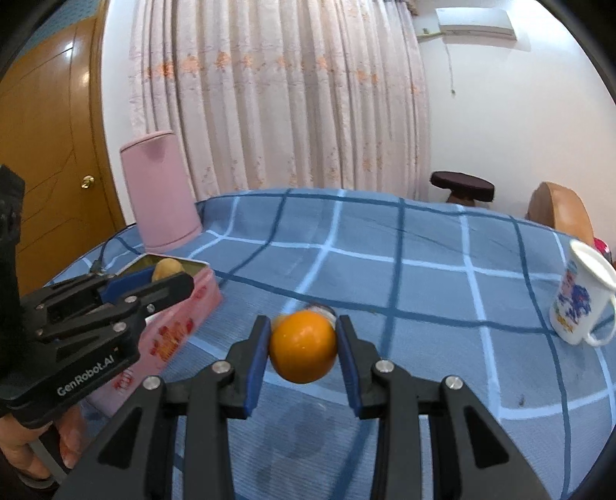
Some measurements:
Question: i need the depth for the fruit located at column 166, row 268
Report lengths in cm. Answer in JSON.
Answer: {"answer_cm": 14.2}

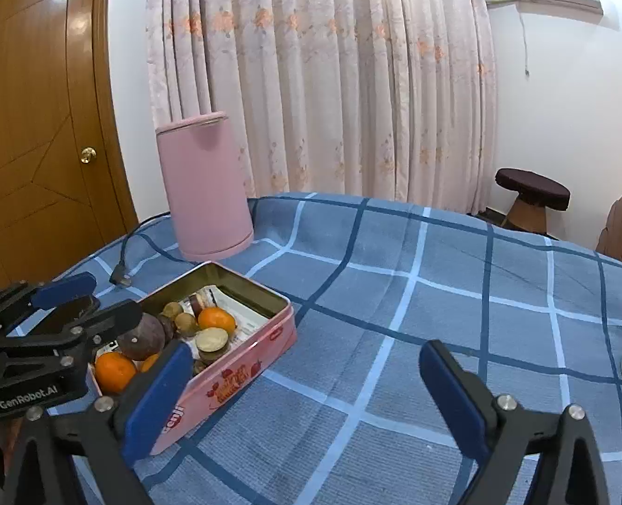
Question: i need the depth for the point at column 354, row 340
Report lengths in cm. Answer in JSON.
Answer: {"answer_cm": 28.5}

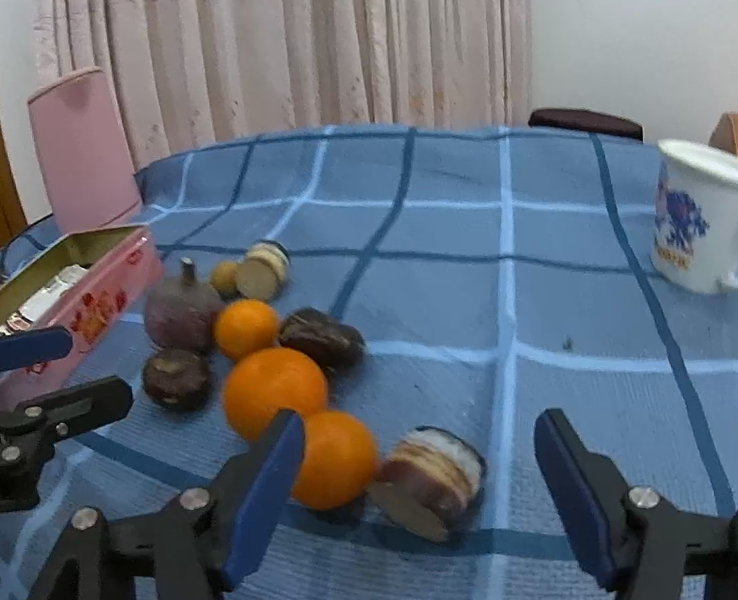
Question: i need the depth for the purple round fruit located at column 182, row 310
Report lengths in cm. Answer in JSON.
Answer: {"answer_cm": 21.6}

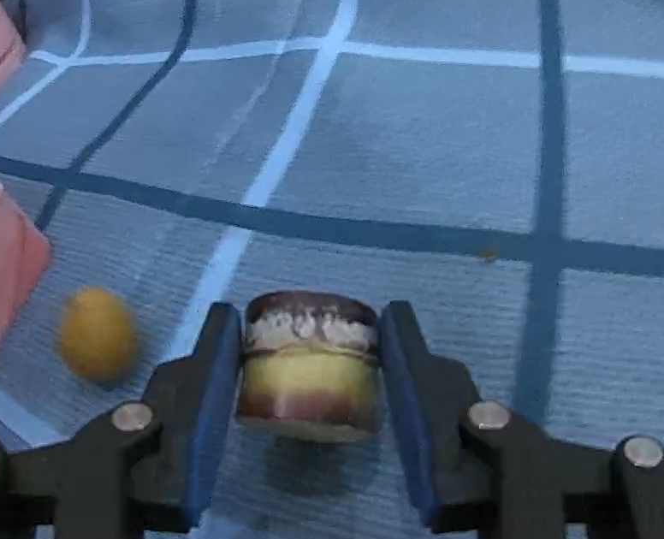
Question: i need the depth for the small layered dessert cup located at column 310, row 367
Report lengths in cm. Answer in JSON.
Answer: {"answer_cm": 11.0}

